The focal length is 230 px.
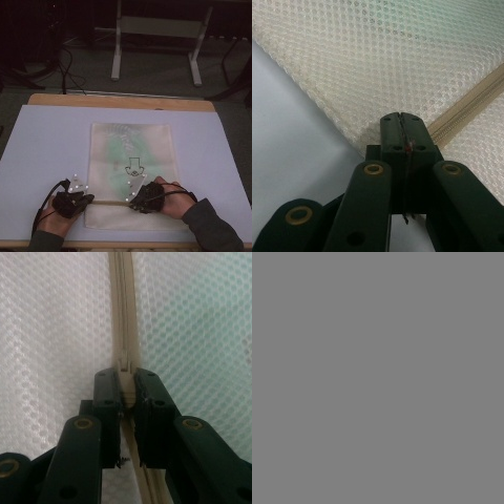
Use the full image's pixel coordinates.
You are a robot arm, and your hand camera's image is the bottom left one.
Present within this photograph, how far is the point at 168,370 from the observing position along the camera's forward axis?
0.13 metres

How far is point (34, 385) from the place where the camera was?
11.6cm

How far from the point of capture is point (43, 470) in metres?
0.06

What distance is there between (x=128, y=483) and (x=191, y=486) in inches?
1.41

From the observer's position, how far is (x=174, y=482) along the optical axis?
0.07 m

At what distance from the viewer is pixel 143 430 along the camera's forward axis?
3.09 inches

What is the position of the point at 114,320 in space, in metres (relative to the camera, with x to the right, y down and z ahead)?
(-0.005, -0.026, 0.105)

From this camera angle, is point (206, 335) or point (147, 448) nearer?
point (147, 448)

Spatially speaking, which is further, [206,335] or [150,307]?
[206,335]

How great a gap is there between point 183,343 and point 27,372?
0.09m

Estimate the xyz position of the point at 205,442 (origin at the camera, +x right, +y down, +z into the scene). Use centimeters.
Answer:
(2.1, 1.7, 6.4)

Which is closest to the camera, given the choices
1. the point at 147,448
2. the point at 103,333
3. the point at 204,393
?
the point at 147,448

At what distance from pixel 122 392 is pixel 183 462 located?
0.124 ft

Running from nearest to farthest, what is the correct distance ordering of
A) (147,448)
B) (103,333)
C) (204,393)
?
(147,448) → (103,333) → (204,393)

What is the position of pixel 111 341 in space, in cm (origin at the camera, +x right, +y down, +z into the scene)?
(-0.7, -1.7, 10.6)

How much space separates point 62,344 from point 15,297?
0.115ft

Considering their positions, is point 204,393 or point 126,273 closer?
point 126,273

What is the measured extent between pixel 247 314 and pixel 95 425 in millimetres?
112

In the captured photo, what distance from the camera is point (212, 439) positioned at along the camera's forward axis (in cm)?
6.5

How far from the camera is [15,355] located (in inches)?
4.54

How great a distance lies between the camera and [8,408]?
11.7 centimetres

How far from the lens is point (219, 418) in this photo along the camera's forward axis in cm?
12.8

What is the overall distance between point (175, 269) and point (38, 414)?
109 millimetres
